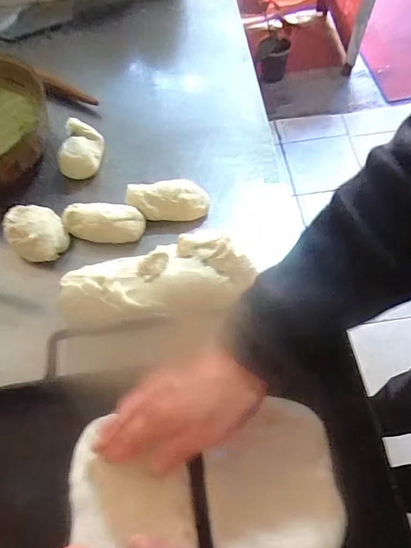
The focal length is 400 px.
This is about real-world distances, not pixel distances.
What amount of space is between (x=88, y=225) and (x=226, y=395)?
1.211 ft

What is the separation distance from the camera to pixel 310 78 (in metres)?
2.38

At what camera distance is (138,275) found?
0.51 meters

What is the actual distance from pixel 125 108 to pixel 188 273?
0.68 metres

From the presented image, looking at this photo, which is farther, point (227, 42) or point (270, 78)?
point (270, 78)

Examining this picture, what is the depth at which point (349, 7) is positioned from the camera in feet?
8.02

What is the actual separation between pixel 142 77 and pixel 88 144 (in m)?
0.38

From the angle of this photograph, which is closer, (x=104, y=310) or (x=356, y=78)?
(x=104, y=310)

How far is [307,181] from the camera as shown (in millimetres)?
1781

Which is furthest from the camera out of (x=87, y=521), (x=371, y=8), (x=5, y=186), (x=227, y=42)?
(x=371, y=8)

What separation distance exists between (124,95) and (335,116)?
55.34 inches

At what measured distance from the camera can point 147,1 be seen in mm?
908

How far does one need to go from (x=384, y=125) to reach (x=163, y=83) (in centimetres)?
143.1

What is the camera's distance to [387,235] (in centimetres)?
28.2

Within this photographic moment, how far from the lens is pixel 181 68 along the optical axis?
0.92 meters

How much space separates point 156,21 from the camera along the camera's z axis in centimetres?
94.0

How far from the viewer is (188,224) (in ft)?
1.98

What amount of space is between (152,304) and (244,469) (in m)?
0.24

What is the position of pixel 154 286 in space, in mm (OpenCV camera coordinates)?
(-64, 18, 508)

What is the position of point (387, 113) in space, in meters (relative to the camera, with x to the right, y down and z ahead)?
(0.860, -0.732, 2.019)

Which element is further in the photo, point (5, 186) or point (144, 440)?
point (5, 186)

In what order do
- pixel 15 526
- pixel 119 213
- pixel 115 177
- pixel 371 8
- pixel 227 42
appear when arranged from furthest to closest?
pixel 371 8
pixel 227 42
pixel 115 177
pixel 119 213
pixel 15 526

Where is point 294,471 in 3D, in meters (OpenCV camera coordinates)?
(0.082, 0.180, 0.333)
